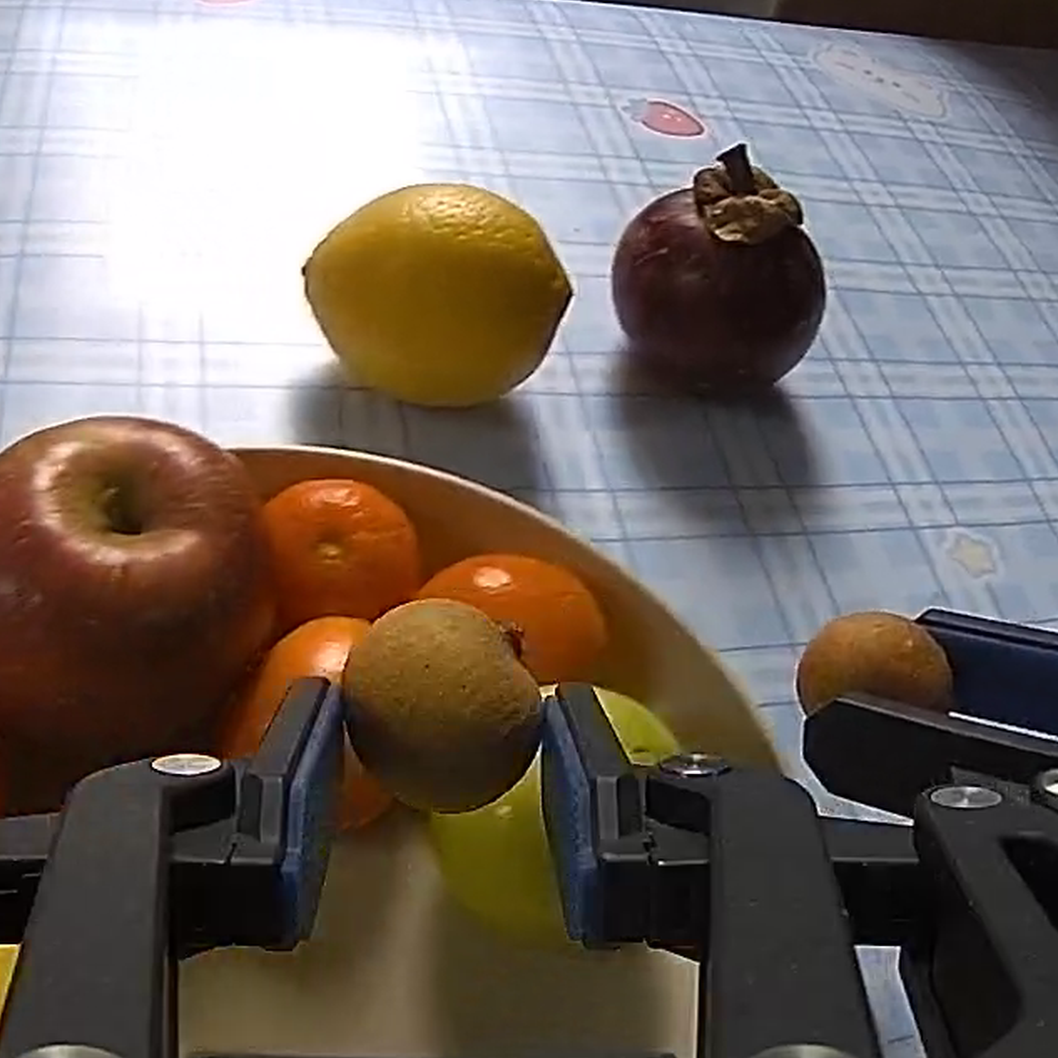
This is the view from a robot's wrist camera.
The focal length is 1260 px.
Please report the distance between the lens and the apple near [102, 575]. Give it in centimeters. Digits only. 19.8
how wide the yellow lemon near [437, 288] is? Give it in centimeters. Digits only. 5.7
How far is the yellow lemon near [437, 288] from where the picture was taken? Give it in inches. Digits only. 11.4
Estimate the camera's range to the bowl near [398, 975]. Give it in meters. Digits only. 0.213
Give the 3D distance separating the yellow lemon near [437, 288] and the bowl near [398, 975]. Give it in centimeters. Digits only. 15.3
